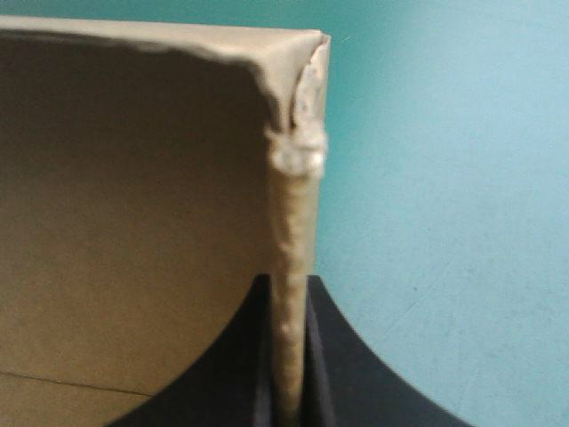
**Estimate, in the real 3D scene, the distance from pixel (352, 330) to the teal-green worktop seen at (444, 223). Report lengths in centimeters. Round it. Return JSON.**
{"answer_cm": 18}

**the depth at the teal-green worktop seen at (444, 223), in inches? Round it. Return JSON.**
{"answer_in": 10}

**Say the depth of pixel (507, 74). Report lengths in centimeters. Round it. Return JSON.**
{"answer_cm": 31}

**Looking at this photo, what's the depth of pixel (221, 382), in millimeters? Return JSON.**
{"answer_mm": 71}

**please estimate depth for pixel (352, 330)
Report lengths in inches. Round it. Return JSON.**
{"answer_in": 4}

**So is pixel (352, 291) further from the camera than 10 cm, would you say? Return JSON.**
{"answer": true}

